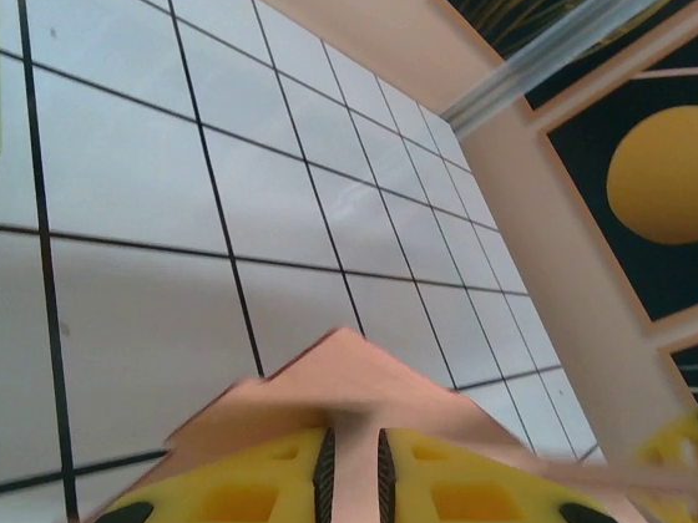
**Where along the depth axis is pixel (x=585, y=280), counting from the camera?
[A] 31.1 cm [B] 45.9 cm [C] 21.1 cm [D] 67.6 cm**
D

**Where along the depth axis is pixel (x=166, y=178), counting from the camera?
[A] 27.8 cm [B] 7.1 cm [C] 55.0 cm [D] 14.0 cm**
A

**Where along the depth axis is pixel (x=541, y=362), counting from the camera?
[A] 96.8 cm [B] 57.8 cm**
B

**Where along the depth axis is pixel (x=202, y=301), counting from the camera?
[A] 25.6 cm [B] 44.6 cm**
A

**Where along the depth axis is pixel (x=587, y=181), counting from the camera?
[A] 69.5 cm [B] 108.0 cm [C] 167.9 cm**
A

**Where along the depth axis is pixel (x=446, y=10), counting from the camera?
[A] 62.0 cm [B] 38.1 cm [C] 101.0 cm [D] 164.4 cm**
A

